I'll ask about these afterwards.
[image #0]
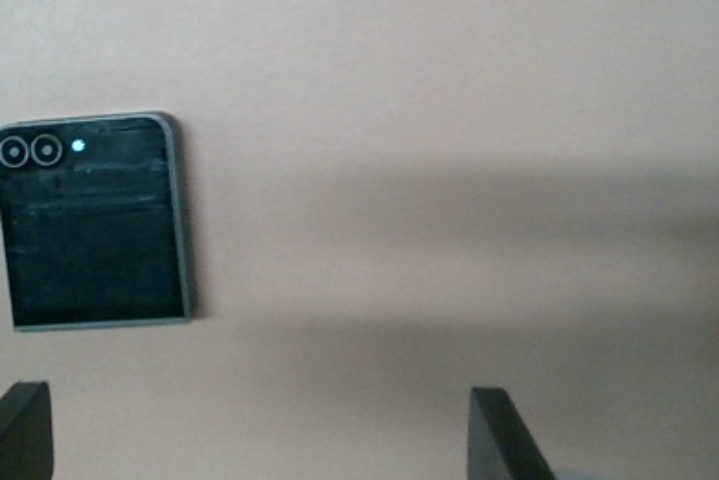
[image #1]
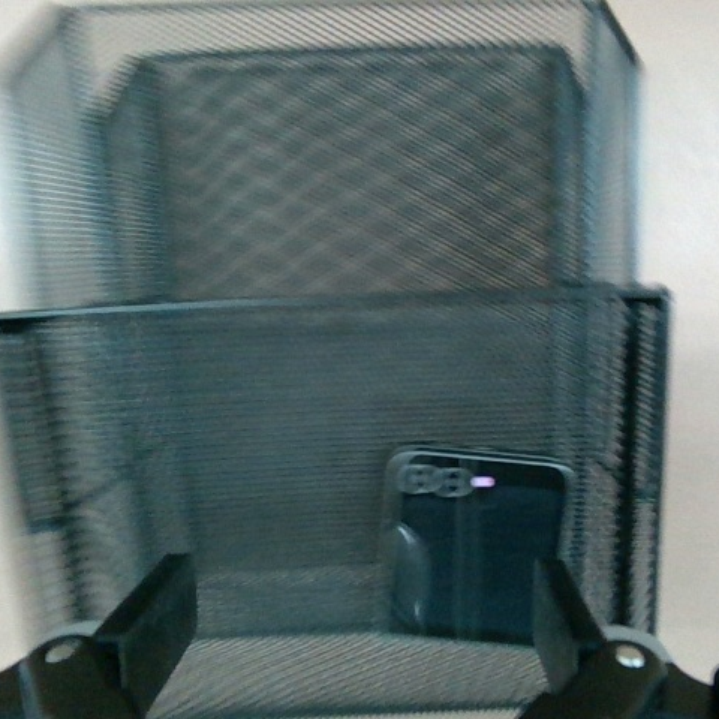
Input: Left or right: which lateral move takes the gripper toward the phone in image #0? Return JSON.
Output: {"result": "left"}
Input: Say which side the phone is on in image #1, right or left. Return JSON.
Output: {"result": "right"}
